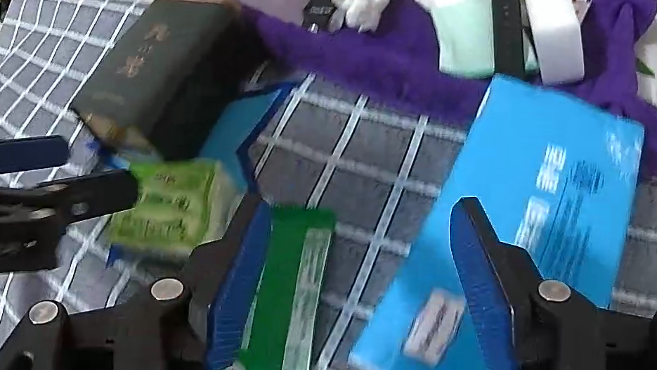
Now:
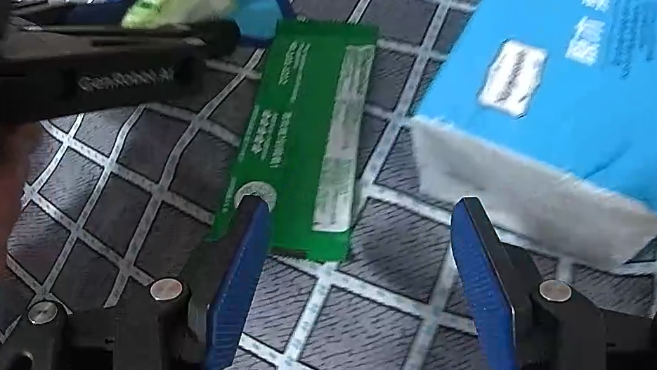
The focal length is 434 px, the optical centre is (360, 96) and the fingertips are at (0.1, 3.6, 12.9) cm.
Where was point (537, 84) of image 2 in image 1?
[457, 334]
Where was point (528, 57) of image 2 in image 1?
[454, 306]
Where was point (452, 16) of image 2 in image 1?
[405, 199]
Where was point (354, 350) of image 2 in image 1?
out of view
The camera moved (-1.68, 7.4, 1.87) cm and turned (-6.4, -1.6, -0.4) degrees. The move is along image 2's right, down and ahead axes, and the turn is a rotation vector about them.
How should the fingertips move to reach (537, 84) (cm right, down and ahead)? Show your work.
In image 1: (457, 334)
Lens distortion: too large to triangulate
Depth ≈ 12.6 cm
Right of the camera ≈ 5.5 cm
Down from the camera ≈ -0.4 cm
From the fingertips = (right, down, depth) − fingertips = (5.5, -0.4, 12.6) − (0.1, 3.6, 12.9) = (5.4, -4.0, -0.3) cm
Between the fingers? no
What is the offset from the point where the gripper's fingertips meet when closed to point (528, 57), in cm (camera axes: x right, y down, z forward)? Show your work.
In image 1: (454, 306)
Lens distortion: too large to triangulate
Depth ≈ 13.2 cm
Right of the camera ≈ 5.4 cm
Down from the camera ≈ -1.3 cm
From the fingertips = (right, down, depth) − fingertips = (5.4, -1.3, 13.2) − (0.1, 3.6, 12.9) = (5.3, -4.9, 0.3) cm
Between the fingers? no
